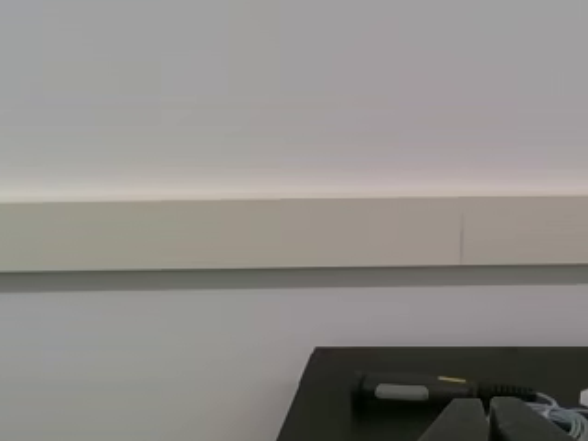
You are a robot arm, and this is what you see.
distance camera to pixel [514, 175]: 43.1 inches
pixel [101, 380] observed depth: 49.1 inches
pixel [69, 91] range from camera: 45.7 inches
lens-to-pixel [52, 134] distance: 46.3 inches
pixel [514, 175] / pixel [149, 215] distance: 22.1 inches
